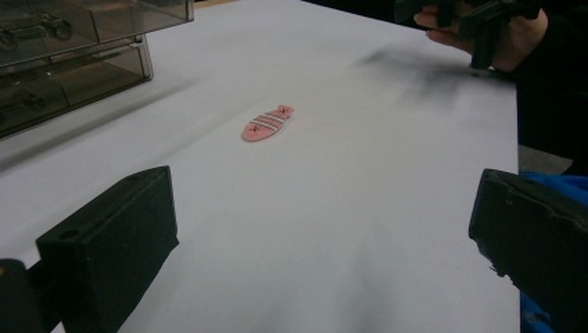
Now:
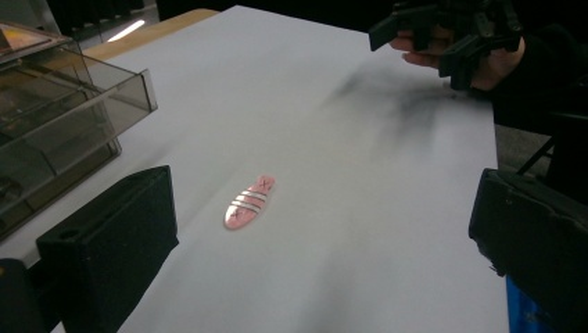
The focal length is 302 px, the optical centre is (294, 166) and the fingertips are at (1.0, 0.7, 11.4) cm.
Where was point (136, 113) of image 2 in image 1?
[172, 20]
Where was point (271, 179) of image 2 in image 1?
[290, 108]
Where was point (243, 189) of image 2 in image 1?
[263, 113]
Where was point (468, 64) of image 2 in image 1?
[488, 31]
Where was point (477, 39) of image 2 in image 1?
[498, 5]
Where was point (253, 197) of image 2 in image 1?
[272, 119]
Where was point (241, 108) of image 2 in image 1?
[269, 61]
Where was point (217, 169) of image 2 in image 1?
[240, 98]
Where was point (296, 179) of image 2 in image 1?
[314, 113]
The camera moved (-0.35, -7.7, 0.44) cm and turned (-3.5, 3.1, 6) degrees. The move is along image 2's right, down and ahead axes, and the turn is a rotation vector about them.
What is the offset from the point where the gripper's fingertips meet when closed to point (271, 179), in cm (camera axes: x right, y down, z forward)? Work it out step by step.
In image 1: (290, 108)
Lens distortion: small
Without the rotation = (290, 108) rotated by (3.5, -3.1, -6) degrees = (266, 90)
Disparity in y = 90 - 179 = -89 px
Pixels from centre = 90 - 166 = -76 px
Depth = (focal length * move down - pixels from centre * move ahead) / disparity = (302 * (-7.7) - (-76) * 0.44) / (-89) = (-2325.4 - (-33.44)) / (-89) = -2291.96 / (-89) = 25.8 cm
Right of the camera = (x - centre x) * depth / focal length = (271 - 294) * 25.8 / 302 = -2.0 cm
Down from the camera = (y - centre y) * depth / focal length = (179 - 166) * 25.8 / 302 = 1.1 cm
Offset = (right, down, depth) - fingertips = (-2.0, 1.1, 25.8) - (1.0, 0.7, 11.4) = (-3.0, 0.4, 14.4) cm
Would closing now pinch that exact spot? no
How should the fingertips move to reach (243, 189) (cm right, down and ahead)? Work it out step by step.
In image 1: (263, 113)
Lens distortion: small
Without the rotation = (263, 113) rotated by (3.5, -3.1, -6) degrees = (239, 98)
Disparity in y = 98 - 189 = -91 px
Pixels from centre = 98 - 166 = -68 px
Depth = (focal length * move down - pixels from centre * move ahead) / disparity = (302 * (-7.7) - (-68) * 0.44) / (-91) = (-2325.4 - (-29.92)) / (-91) = -2295.48 / (-91) = 25.2 cm
Right of the camera = (x - centre x) * depth / focal length = (243 - 294) * 25.2 / 302 = -4.3 cm
Down from the camera = (y - centre y) * depth / focal length = (189 - 166) * 25.2 / 302 = 1.9 cm
Offset = (right, down, depth) - fingertips = (-4.3, 1.9, 25.2) - (1.0, 0.7, 11.4) = (-5.3, 1.2, 13.8) cm
Would closing now pinch that exact spot? no
